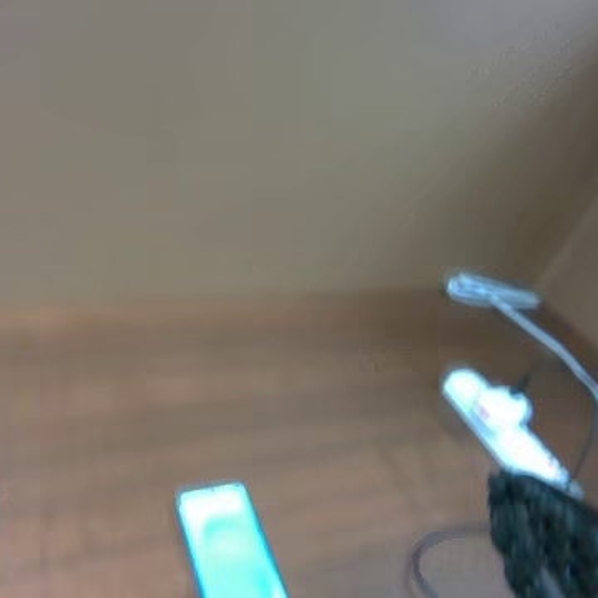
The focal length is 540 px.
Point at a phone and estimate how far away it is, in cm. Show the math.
Location: (236, 570)
Opposite edges: (191, 557), (263, 535)
Size in pixels = sqrt((263 - 191)^2 + (557 - 535)^2) = 75 px
Actual size ≈ 6.7 cm
Distance = focal length * actual size / size in pixels = 540 * 6.7 / 75 = 48.2 cm
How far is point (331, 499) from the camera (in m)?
0.55
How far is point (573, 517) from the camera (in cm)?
7.6
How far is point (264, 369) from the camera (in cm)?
67.3
